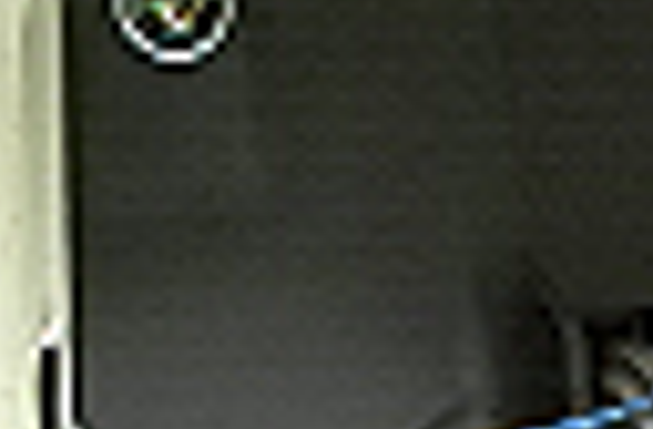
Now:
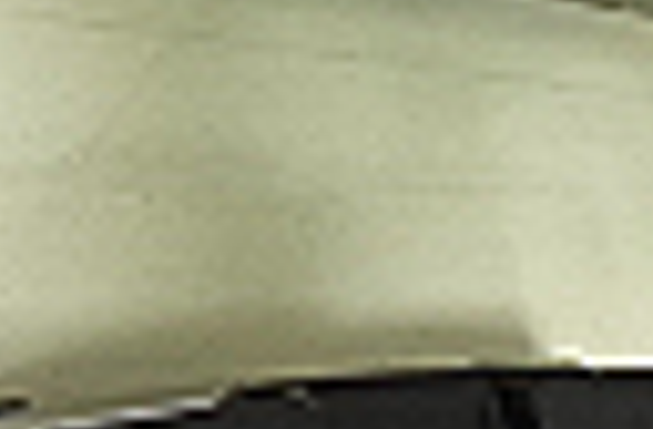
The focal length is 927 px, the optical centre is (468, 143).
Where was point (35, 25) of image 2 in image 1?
out of view
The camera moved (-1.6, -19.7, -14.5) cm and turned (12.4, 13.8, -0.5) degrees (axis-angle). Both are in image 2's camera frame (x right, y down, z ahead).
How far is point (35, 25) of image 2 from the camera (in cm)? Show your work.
Same point in image 1: out of view, so can't triangulate
Estimated depth ≈ 92.1 cm
